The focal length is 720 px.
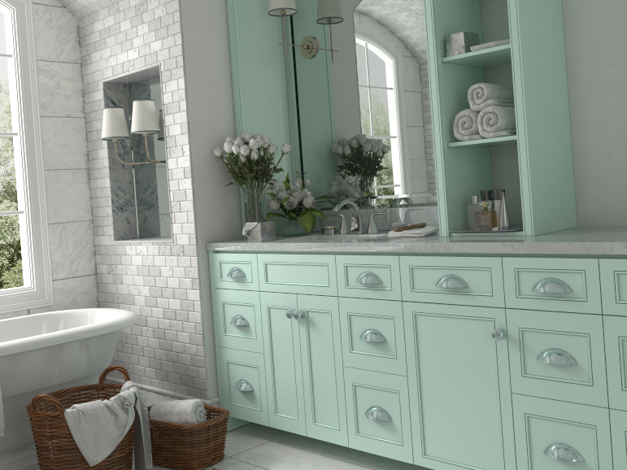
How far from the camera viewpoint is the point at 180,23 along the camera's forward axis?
424cm

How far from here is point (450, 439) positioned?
3.25 meters

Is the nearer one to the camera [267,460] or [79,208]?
[267,460]

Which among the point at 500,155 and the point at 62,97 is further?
the point at 62,97

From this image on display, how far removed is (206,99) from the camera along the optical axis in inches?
172

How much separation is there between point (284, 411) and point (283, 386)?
0.14m

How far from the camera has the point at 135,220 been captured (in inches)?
200

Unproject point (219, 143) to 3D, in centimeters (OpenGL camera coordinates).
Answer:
(-58, 57, -444)

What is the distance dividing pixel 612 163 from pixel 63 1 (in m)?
3.74

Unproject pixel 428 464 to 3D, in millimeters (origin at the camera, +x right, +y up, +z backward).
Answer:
(527, -1044, -3338)

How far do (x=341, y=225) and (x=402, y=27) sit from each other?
1204 mm

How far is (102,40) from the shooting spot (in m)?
4.86

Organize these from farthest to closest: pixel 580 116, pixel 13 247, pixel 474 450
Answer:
pixel 13 247 → pixel 580 116 → pixel 474 450

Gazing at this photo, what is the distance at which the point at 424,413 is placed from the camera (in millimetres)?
3334

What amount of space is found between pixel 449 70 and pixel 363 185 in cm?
109

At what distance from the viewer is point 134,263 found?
4.81 metres

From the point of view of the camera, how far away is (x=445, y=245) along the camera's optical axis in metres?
3.15

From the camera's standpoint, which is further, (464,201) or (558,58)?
(464,201)

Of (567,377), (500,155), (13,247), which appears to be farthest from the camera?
(13,247)

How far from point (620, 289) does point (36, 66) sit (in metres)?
3.96

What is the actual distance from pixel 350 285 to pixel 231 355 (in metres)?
1.08

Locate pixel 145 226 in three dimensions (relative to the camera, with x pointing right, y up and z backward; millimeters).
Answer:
(-1158, 61, -5013)

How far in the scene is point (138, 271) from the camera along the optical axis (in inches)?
188
